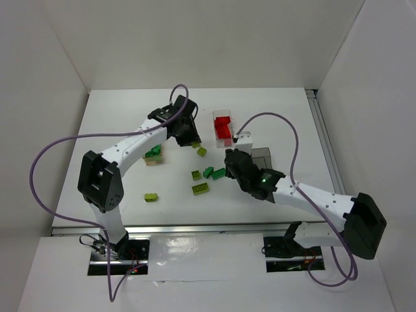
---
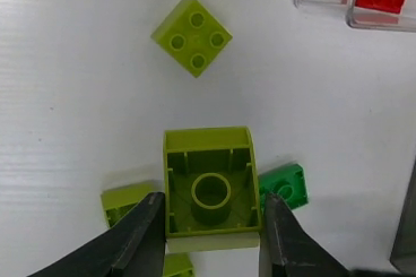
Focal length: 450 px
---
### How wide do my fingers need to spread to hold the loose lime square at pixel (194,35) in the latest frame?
3.4 cm

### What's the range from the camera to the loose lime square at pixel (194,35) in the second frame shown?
24.3 cm

